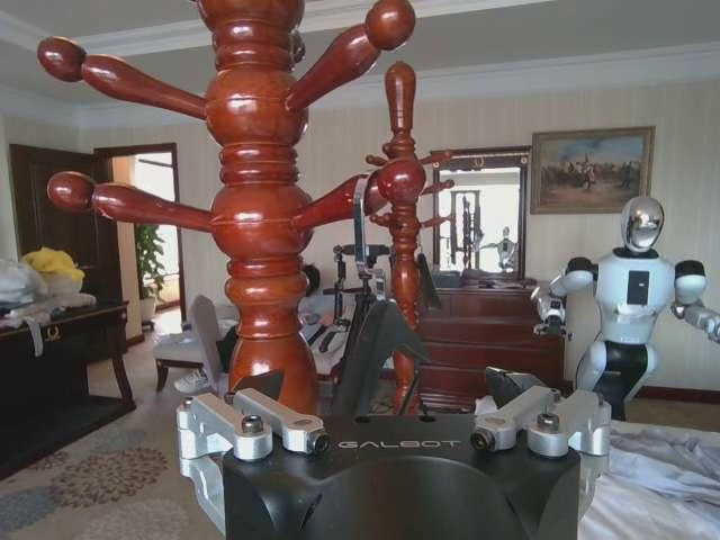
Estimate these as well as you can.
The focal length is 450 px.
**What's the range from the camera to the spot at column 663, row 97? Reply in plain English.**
The camera is 3.08 m from the spot at column 663, row 97.

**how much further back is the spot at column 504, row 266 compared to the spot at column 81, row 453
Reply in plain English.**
About 0.85 m.

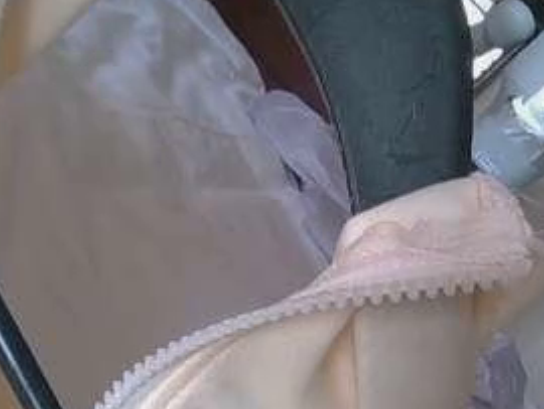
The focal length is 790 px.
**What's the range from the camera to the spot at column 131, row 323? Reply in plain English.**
The camera is 0.48 m from the spot at column 131, row 323.

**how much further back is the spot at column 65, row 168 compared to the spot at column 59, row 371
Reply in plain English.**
About 0.15 m.

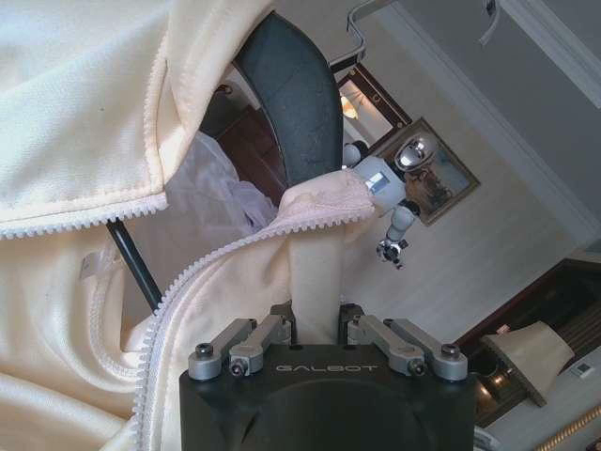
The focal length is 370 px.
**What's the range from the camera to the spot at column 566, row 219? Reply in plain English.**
The camera is 3.19 m from the spot at column 566, row 219.

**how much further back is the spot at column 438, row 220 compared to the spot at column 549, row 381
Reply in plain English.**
About 1.42 m.

